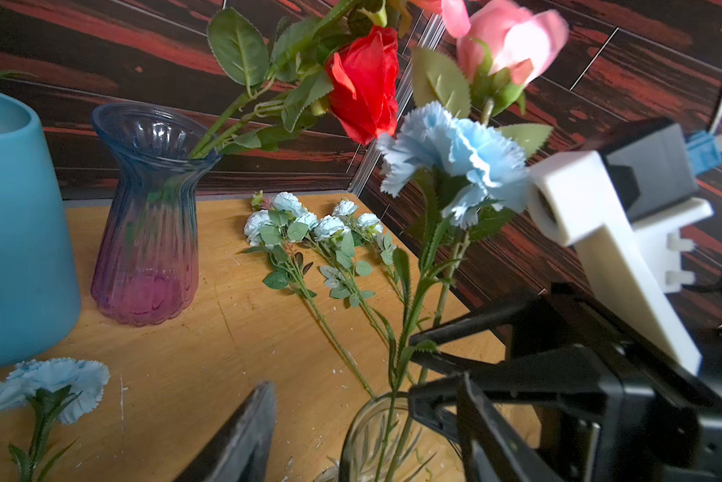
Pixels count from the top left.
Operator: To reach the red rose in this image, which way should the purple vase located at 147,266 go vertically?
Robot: up
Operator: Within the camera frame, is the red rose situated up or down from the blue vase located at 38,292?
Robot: up
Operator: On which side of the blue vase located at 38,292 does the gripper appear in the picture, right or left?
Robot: right
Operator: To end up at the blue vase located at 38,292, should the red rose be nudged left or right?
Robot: left
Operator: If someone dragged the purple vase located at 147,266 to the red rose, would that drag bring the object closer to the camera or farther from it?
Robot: closer
